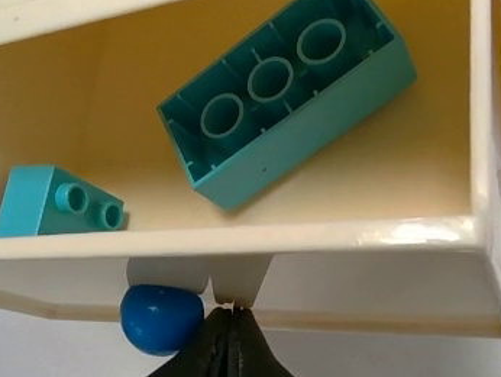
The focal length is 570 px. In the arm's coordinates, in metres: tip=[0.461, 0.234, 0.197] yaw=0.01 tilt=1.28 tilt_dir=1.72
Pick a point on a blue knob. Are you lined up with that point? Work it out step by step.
Blue knob: at (160, 316)
Spot straight below the gripper: (231, 322)
Offset right in the image ≈ -0.010 m
Offset up in the image ≈ -0.002 m
Image right, in the arm's axes = (cos(yaw), sin(yaw)) = (cos(0.01), sin(0.01)) = (1.000, 0.010)
Image up, in the arm's axes = (-sin(yaw), cos(yaw)) = (-0.010, 1.000)
Move = offset right × image right + offset up × image up = -0.010 × (1.000, 0.010) + (-0.002) × (-0.010, 1.000) = (-0.010, -0.002) m
New position = tip + move = (0.461, 0.234) + (-0.010, -0.002) = (0.451, 0.232) m
Length of the move = √((-0.010)² + (-0.002)²) = 0.010 m
Lined up (within 0.02 m)? 0.010 < 0.02, so yes
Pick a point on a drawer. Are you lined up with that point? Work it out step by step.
Drawer: at (388, 200)
Spot straight below the gripper: (231, 322)
Offset right in the image ≈ 0.039 m
Offset up in the image ≈ 0.038 m
Image right, in the arm's axes = (cos(yaw), sin(yaw)) = (cos(0.01), sin(0.01)) = (1.000, 0.010)
Image up, in the arm's axes = (-sin(yaw), cos(yaw)) = (-0.010, 1.000)
Move = offset right × image right + offset up × image up = 0.039 × (1.000, 0.010) + 0.038 × (-0.010, 1.000) = (0.039, 0.038) m
New position = tip + move = (0.461, 0.234) + (0.039, 0.038) = (0.500, 0.272) m
Length of the move = √(0.039² + 0.038²) = 0.054 m
Lined up (within 0.02 m)? 0.054 ≥ 0.02, so no
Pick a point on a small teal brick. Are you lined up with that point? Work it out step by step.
Small teal brick: at (47, 200)
Spot straight below the gripper: (231, 322)
Offset right in the image ≈ -0.059 m
Offset up in the image ≈ 0.042 m
Image right, in the arm's axes = (cos(yaw), sin(yaw)) = (cos(0.01), sin(0.01)) = (1.000, 0.010)
Image up, in the arm's axes = (-sin(yaw), cos(yaw)) = (-0.010, 1.000)
Move = offset right × image right + offset up × image up = -0.059 × (1.000, 0.010) + 0.042 × (-0.010, 1.000) = (-0.059, 0.041) m
New position = tip + move = (0.461, 0.234) + (-0.059, 0.041) = (0.402, 0.275) m
Length of the move = √((-0.059)² + 0.041²) = 0.072 m
Lined up (within 0.02 m)? 0.072 ≥ 0.02, so no
